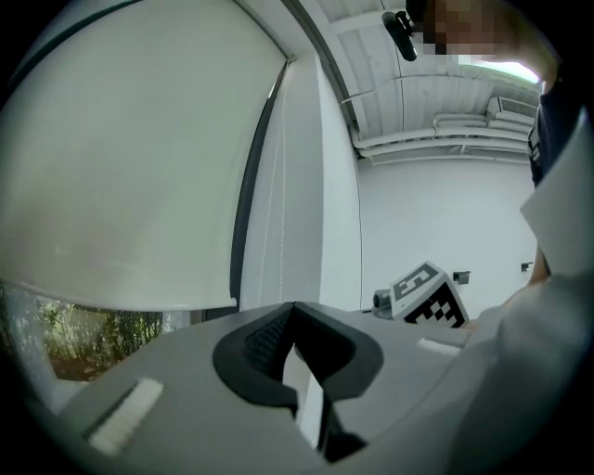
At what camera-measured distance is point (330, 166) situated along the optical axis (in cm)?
34.3

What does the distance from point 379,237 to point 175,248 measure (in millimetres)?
1719

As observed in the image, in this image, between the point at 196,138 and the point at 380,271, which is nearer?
the point at 196,138

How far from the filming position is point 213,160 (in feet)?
1.027

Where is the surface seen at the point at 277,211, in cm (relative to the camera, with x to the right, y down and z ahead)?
(-4.1, -5.8, 33.9)

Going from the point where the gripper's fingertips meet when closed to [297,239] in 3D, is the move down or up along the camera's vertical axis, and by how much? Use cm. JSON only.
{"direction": "up", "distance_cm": 4.4}

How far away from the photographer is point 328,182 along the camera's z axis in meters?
0.304

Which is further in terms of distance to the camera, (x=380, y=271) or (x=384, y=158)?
(x=384, y=158)

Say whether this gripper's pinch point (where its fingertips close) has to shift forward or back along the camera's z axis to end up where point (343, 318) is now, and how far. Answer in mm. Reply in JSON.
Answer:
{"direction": "back", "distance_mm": 34}

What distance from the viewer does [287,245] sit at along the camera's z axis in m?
0.302

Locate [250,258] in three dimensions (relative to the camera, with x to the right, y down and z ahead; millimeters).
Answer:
(-116, 61, 359)

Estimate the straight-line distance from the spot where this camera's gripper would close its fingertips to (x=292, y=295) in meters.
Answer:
0.172

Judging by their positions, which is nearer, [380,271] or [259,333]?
[259,333]

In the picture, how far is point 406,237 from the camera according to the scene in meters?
1.302

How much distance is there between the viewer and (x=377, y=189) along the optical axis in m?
1.624

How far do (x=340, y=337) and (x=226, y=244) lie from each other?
0.343 metres

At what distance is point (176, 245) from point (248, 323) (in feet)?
0.895

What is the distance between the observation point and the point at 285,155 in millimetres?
370

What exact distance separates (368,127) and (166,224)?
1.994m

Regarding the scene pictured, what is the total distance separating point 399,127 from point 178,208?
2.330m

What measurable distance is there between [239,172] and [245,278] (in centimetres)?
31.2

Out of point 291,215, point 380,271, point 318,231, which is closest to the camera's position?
point 318,231

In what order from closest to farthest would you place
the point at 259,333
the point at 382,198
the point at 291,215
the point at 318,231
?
the point at 259,333 → the point at 318,231 → the point at 291,215 → the point at 382,198

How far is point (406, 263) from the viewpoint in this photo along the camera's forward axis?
1.221 m

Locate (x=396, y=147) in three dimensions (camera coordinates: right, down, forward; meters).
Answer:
(1.317, -1.133, 1.376)

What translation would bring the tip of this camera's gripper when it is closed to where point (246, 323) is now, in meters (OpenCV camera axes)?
(-0.036, -0.001, -0.037)

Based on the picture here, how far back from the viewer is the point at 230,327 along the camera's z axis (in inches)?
2.61
